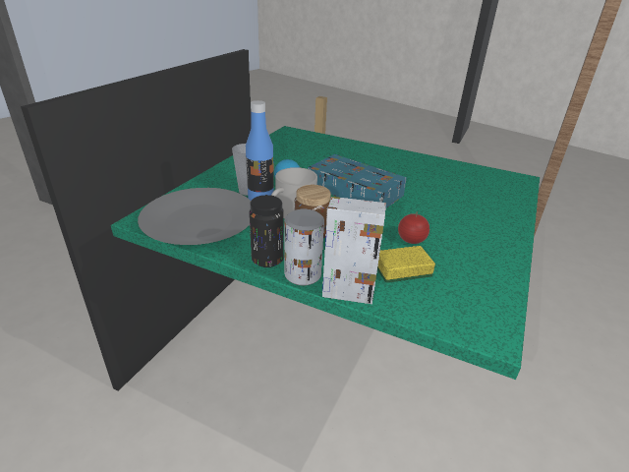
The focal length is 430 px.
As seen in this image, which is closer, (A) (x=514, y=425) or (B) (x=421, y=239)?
(B) (x=421, y=239)

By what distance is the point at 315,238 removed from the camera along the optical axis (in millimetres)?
714

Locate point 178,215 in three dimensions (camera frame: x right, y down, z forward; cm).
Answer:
(-29.6, -4.4, 94.2)

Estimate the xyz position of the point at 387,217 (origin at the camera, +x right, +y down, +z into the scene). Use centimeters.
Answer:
(16.5, -4.1, 97.7)

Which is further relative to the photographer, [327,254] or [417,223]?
[417,223]

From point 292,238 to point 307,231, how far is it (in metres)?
0.030

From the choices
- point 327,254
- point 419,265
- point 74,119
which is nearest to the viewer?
point 327,254

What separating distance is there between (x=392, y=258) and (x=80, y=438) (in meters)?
0.982

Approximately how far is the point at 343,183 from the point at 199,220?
1.120ft

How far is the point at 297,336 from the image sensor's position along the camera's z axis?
149.0 centimetres

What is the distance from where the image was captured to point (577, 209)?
235.0cm

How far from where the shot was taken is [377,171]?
106.4 cm

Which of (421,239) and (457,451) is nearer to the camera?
(421,239)

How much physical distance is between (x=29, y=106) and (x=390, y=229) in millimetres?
757

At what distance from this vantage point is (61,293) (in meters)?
1.630

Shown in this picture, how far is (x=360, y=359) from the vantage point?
1417 mm

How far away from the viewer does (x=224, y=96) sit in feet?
4.483

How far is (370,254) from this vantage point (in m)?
0.677

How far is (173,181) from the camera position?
1.256m

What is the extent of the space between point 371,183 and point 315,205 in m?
0.222

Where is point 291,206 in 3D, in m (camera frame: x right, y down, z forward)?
(-0.050, -0.062, 0.933)

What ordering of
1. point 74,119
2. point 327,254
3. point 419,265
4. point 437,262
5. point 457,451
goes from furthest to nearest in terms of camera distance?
point 457,451 → point 74,119 → point 437,262 → point 419,265 → point 327,254

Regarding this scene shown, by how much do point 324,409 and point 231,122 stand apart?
0.946 metres
